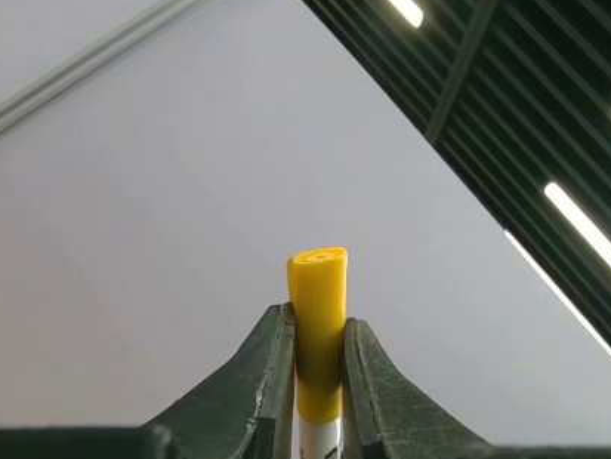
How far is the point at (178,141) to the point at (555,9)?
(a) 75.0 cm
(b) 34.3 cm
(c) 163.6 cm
c
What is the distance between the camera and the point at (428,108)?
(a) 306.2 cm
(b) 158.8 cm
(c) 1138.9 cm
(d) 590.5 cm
a
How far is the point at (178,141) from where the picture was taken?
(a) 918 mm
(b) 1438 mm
a
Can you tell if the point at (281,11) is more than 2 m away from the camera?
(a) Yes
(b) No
b
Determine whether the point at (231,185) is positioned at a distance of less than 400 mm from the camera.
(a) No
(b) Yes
a
